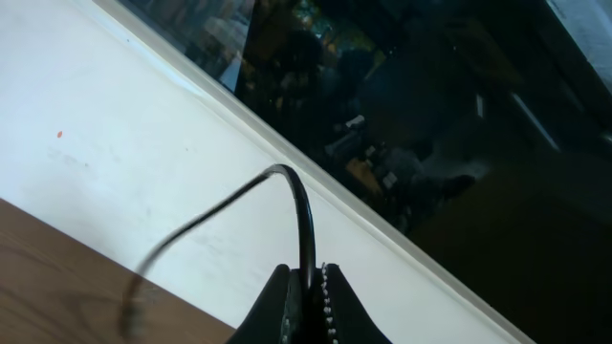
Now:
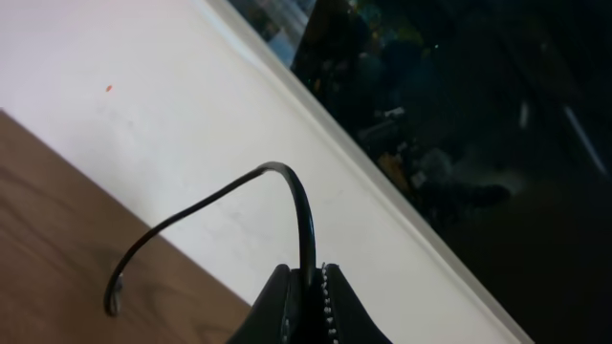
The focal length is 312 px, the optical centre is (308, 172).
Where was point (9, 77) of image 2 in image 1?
out of view
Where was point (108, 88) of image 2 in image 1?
[59, 134]
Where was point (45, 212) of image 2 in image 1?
[4, 265]
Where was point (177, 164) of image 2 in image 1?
[138, 198]
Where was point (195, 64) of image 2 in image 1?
[142, 101]
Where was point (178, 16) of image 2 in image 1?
[119, 59]
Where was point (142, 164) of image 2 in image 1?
[102, 203]
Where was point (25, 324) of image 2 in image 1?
out of view
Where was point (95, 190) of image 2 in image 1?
[57, 236]
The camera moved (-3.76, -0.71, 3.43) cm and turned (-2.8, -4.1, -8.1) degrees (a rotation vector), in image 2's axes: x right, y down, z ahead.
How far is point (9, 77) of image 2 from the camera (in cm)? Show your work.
Same point in image 1: out of view, so can't triangulate
Estimated depth ≈ 47.0 cm
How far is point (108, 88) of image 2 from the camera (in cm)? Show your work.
Same point in image 1: (59, 134)
Lens distortion: small
Without the rotation = (59, 134) rotated by (2.8, 4.1, 8.1) degrees = (100, 89)
Disparity in x = 100 - 108 = -8 px, too small to triangulate
Estimated depth ≈ 46.7 cm
